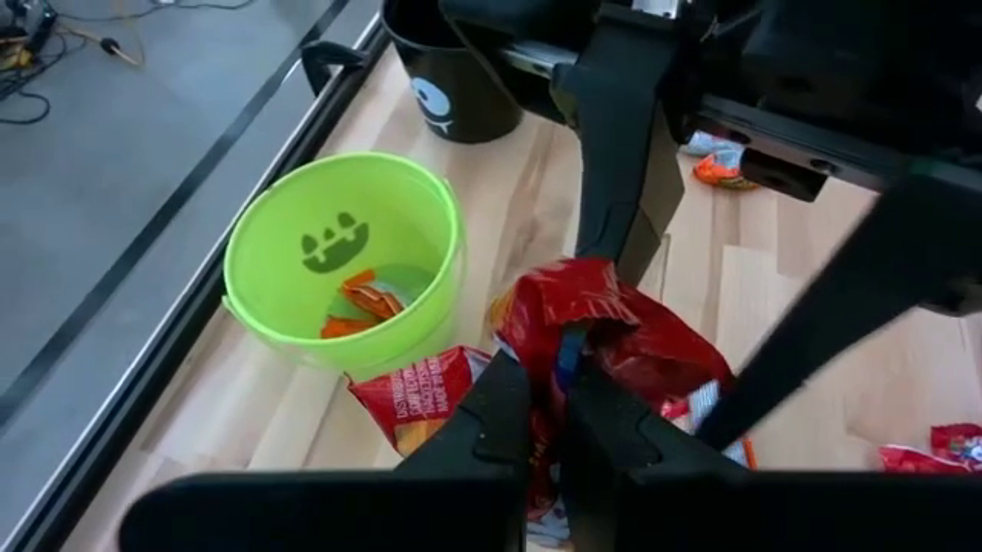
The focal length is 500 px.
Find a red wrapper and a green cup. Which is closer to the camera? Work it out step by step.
Red wrapper: pixel (898, 459), depth ≈ 31.3 cm
Green cup: pixel (359, 213), depth ≈ 38.6 cm
Compare the depths: 31.3 < 38.6
Closer to the camera: red wrapper
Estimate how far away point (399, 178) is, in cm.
35.2
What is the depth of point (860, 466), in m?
0.32
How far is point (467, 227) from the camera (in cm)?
45.1
